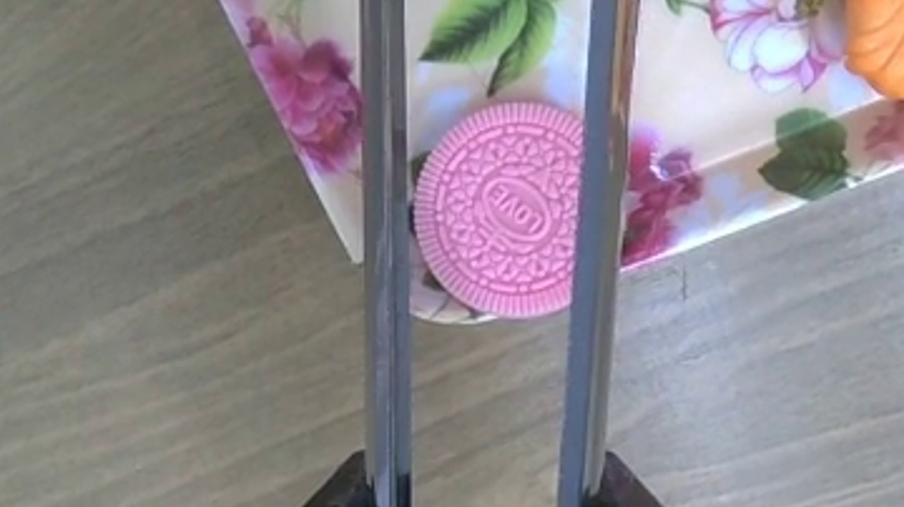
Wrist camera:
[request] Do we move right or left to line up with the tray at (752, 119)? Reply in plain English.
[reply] That's right.
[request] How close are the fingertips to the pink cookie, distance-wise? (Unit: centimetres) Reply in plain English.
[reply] It measures 7.5 cm.
